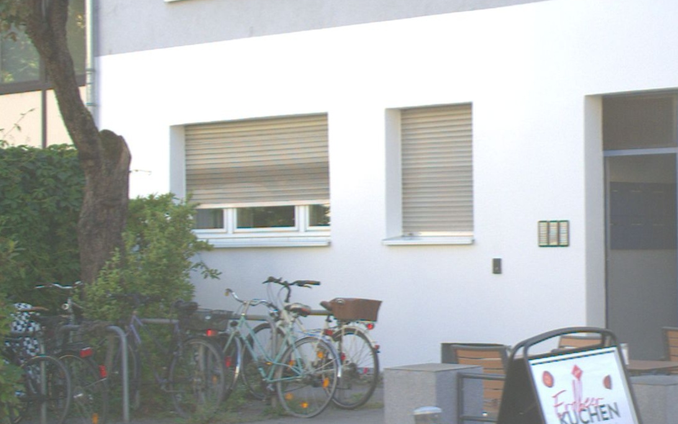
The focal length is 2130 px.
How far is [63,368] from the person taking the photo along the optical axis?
16502 millimetres

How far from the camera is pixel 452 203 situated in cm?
2195

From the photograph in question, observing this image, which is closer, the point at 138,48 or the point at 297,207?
the point at 297,207

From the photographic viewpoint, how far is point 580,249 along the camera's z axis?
801 inches

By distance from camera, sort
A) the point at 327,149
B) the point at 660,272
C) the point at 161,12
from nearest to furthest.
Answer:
the point at 660,272, the point at 327,149, the point at 161,12

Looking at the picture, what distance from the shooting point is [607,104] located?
796 inches

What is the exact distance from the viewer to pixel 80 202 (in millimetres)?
20207

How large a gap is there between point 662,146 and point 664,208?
143cm

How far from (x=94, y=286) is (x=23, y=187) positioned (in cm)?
121

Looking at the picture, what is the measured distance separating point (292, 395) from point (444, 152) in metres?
4.79

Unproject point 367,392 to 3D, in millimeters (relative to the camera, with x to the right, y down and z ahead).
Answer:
(251, 1565, 18571)

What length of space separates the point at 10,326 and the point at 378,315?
3.82 metres

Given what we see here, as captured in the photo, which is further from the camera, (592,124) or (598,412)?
(592,124)

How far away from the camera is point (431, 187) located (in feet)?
72.6

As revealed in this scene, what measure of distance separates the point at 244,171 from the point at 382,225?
252 cm

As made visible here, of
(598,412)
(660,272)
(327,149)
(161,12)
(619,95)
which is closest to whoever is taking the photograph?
(598,412)

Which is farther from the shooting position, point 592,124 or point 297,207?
point 297,207

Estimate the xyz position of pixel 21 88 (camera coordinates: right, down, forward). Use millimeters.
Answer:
(-4041, -1559, 27264)

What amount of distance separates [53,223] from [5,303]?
4.04 meters

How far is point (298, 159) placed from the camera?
23596mm

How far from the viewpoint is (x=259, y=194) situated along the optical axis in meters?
24.1

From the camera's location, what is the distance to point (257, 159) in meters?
24.1

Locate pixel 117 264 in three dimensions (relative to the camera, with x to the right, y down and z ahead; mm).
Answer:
(-1943, 460, 18736)
